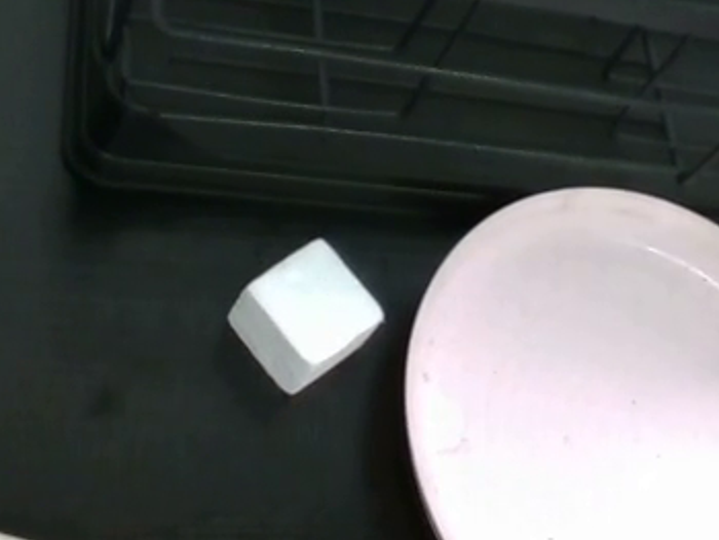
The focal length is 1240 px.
Looking at the white cube at x=303, y=315, how wide is it?
Answer: 4.1 centimetres
Please give distance of the rack at x=339, y=5 from the white cube at x=303, y=315.
Answer: 16.1 centimetres
If you measured from the camera, would the white cube at x=303, y=315 or the rack at x=339, y=5 be closer?
Answer: The white cube
